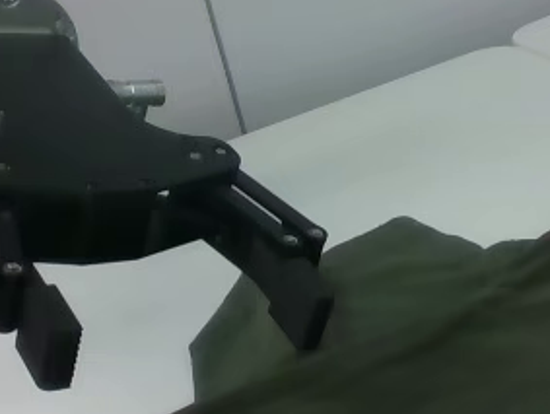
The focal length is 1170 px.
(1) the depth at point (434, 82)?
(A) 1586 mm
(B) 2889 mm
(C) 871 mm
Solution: C
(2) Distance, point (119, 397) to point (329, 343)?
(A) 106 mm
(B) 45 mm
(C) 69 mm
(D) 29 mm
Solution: A
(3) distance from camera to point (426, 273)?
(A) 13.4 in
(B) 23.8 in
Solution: B
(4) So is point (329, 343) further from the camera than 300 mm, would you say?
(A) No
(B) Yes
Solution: B
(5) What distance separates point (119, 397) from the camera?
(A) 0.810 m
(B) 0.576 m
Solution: B
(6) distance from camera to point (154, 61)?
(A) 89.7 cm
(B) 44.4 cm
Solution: A
